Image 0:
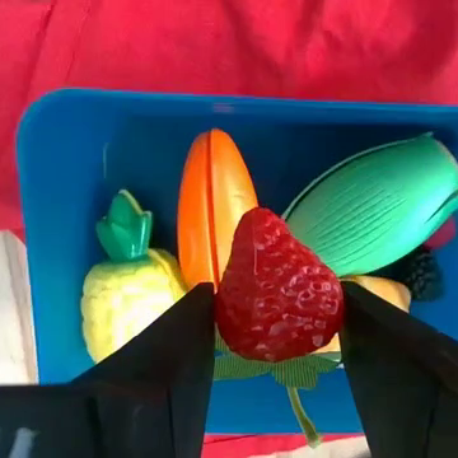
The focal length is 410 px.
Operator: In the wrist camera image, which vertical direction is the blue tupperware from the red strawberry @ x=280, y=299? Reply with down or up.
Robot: up
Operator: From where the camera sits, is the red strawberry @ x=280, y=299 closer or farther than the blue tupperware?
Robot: closer
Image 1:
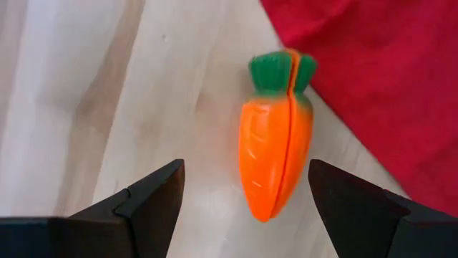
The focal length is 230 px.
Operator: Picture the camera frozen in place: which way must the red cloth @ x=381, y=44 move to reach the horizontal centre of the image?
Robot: left
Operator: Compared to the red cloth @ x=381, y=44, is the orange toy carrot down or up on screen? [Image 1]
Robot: down
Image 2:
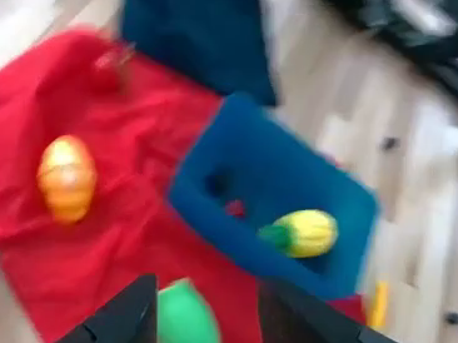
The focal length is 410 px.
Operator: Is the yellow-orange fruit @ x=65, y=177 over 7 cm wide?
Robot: no
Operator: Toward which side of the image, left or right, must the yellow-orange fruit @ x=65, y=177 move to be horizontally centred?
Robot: right
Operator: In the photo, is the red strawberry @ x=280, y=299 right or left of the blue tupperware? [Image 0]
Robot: right
